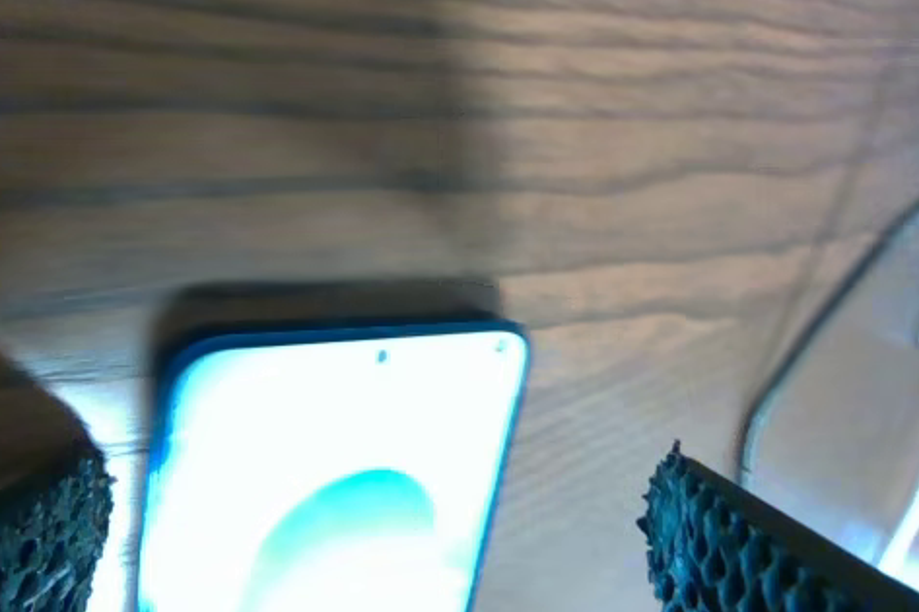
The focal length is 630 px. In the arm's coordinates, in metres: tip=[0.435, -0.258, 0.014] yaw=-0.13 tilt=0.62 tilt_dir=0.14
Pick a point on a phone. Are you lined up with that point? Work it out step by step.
Phone: pixel (333, 432)
Where the gripper would land if lowered vertically: (319, 437)
Gap right in the picture: about 0.003 m
Gap up in the picture: about 0.000 m
Picture right, in the arm's axes = (cos(yaw), sin(yaw)) = (cos(-0.13), sin(-0.13)) = (0.992, -0.130)
Picture up, in the arm's axes = (-sin(yaw), cos(yaw)) = (0.130, 0.992)
Move = gap right * picture right + gap up * picture up = 0.003 * (0.992, -0.130) + 0.000 * (0.130, 0.992) = (0.003, 0.000) m
New position = tip + move = (0.435, -0.258) + (0.003, 0.000) = (0.438, -0.258) m
Length of the move = sqrt(0.003^2 + 0.000^2) = 0.003 m
Lined up (within 0.02 m)? 0.003 < 0.02, so yes
